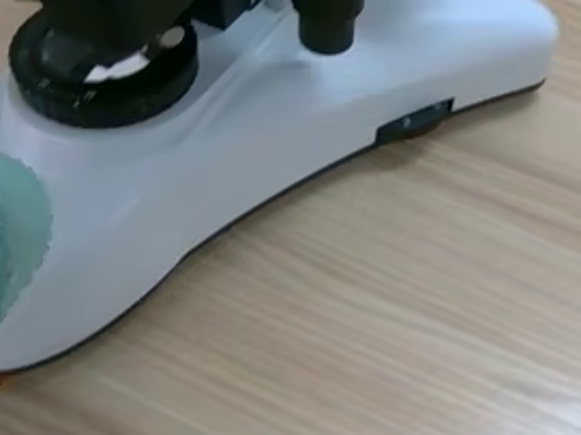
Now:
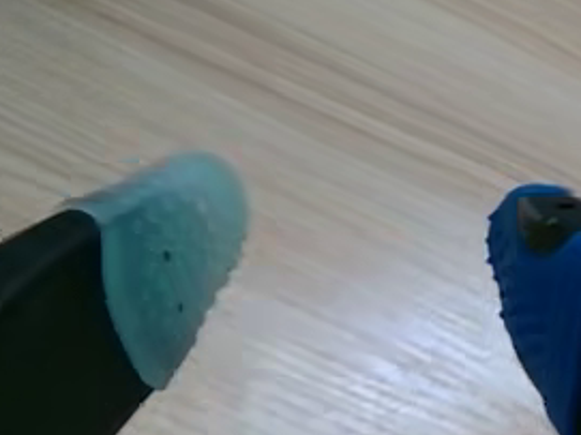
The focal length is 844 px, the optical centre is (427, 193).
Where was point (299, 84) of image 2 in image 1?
out of view
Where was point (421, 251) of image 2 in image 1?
out of view
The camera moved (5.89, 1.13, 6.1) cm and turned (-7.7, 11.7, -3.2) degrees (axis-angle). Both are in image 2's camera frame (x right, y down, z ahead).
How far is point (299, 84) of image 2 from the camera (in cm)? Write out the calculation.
Same point in image 1: out of view, so can't triangulate
Depth by eye ≈ 32.8 cm
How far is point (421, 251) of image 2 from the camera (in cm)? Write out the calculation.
Same point in image 1: out of view, so can't triangulate
Depth by eye ≈ 30.5 cm
